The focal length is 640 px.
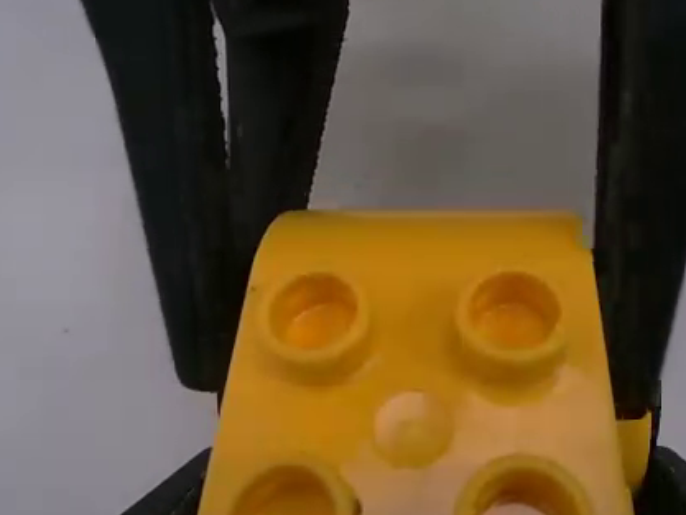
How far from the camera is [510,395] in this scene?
66mm

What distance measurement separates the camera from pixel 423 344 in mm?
70

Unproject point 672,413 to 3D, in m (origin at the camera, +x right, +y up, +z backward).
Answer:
(0.056, -0.027, -0.102)

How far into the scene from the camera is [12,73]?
0.587 feet

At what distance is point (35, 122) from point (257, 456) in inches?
5.11

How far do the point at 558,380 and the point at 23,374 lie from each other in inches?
3.99

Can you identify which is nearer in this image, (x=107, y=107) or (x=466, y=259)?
(x=466, y=259)

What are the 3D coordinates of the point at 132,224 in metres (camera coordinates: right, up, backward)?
(-0.044, 0.007, -0.143)

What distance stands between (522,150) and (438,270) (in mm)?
75

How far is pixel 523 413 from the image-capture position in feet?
0.212

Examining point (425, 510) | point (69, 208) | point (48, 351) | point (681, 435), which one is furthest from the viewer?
point (69, 208)

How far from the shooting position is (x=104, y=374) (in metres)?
0.123

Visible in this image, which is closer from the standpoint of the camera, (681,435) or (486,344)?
(486,344)

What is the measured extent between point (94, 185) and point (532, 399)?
4.66 inches

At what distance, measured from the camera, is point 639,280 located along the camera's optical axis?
0.061 metres

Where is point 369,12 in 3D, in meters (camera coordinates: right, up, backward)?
(0.007, 0.067, -0.175)

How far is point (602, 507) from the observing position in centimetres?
5.9

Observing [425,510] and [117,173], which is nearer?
[425,510]

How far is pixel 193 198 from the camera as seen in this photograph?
0.070 m

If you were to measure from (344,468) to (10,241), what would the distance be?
4.30 inches

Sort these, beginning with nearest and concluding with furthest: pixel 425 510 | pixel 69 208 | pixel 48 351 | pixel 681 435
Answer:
pixel 425 510 → pixel 681 435 → pixel 48 351 → pixel 69 208

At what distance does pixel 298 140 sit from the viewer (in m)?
0.095
